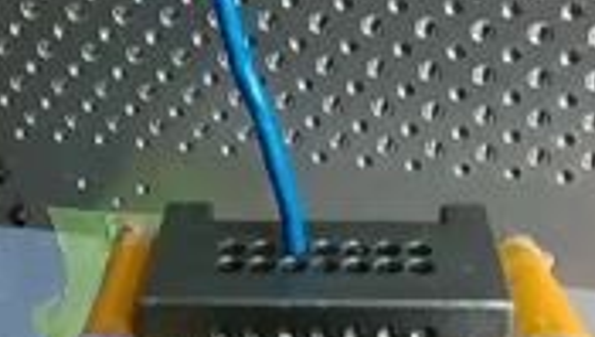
Please tell me the depth of the surface at (x=90, y=83) as seen from the camera. Answer in millimetres. Leave out the unit.
Answer: 425
What distance is the surface at (x=389, y=56) from the camera at? Answer in millimetres. Leave out the unit.
Answer: 377
Distance between the surface at (x=583, y=226) and the surface at (x=263, y=195) please
Answer in millimetres. Leave out the unit.
Answer: 136
Could you estimate how far the surface at (x=18, y=90) is from the camera? Answer in millimetres. Leave out the unit.
Answer: 439
is the surface at (x=450, y=62) closer than 500 mm to the camera
(Y/N)
Answer: Y
Depth to the surface at (x=583, y=226), please. Answer in millimetres. Leave out the unit.
Answer: 413
How far away does the surface at (x=416, y=171) sit from the point where this was shot? Answer in millimetres. Leave out the unit.
Answer: 416
Could you work out the distance between the surface at (x=416, y=171) and the surface at (x=450, y=62)? Answer in millimetres. Leave out the unit.
Answer: 60
